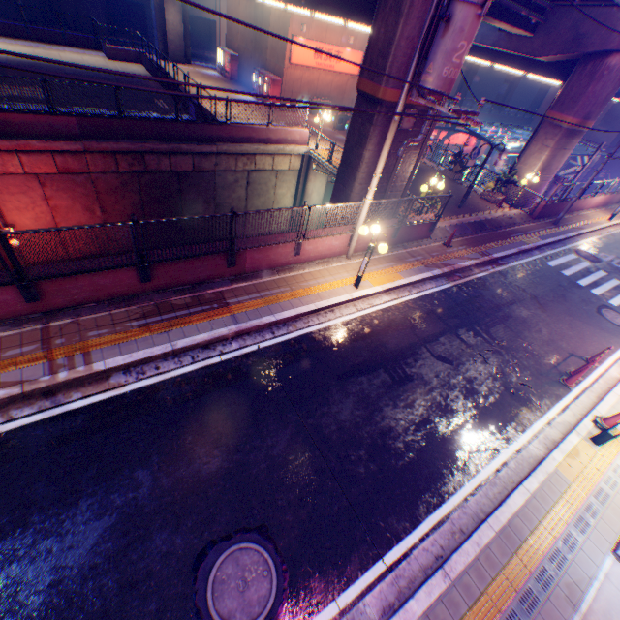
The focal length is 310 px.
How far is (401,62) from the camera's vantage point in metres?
9.34

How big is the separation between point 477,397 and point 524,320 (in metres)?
5.07

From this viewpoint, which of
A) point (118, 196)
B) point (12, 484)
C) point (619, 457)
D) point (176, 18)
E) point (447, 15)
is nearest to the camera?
point (12, 484)

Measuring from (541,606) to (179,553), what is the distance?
6052 millimetres

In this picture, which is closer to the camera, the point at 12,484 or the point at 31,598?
the point at 31,598

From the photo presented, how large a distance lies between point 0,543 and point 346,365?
6.97 metres

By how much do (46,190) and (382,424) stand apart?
17.6 meters

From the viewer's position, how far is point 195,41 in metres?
41.1

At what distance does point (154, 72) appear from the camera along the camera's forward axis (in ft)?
79.2

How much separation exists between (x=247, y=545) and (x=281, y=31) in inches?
1181

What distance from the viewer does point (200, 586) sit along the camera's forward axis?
4699mm

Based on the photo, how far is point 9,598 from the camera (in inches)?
167

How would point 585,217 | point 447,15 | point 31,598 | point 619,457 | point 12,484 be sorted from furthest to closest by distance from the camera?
point 585,217
point 619,457
point 447,15
point 12,484
point 31,598

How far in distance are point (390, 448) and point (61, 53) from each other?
3596 cm

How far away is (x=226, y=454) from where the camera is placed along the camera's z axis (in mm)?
6105

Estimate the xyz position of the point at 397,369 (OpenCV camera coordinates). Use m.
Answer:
(2.43, 1.65, 8.58)

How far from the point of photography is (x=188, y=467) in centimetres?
582

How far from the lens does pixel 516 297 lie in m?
12.6

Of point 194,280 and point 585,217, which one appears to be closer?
point 194,280

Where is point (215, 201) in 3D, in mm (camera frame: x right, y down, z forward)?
(-5799, -6631, 19031)

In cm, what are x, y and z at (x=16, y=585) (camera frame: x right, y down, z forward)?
(-410, 385, 433)

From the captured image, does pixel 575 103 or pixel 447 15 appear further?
pixel 575 103

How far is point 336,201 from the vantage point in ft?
42.7
